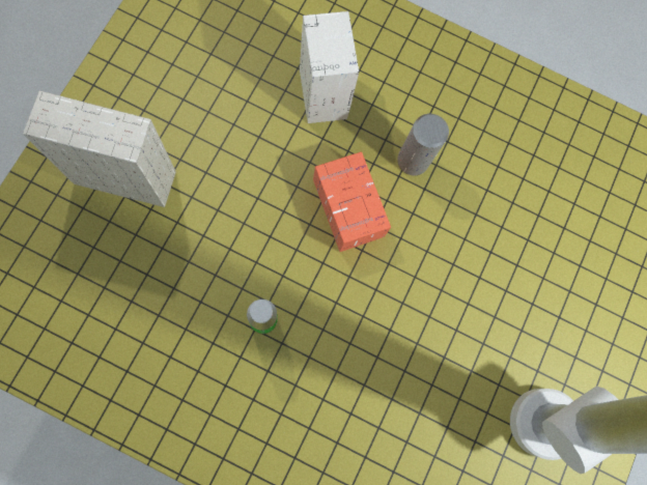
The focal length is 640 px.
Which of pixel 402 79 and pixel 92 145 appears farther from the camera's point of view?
pixel 402 79

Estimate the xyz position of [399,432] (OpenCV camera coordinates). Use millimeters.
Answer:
(114, 284, 958)

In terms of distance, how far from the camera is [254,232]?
3.314ft

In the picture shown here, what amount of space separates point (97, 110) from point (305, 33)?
12.13 inches

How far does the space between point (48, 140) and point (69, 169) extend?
0.392 ft

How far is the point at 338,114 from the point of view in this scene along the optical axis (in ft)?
3.405

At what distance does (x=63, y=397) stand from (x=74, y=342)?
0.262 feet

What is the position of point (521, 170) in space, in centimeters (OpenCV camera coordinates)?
(32.8, -12.0, 106.3)

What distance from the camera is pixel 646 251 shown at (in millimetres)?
1047

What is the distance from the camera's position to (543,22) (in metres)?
1.950

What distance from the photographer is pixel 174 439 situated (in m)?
0.935

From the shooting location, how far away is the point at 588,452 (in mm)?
784

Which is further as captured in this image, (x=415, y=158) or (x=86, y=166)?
(x=415, y=158)

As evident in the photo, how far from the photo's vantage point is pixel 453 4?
1.943 metres

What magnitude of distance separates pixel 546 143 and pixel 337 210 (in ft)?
1.288

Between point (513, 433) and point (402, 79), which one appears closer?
point (513, 433)

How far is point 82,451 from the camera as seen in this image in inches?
62.87
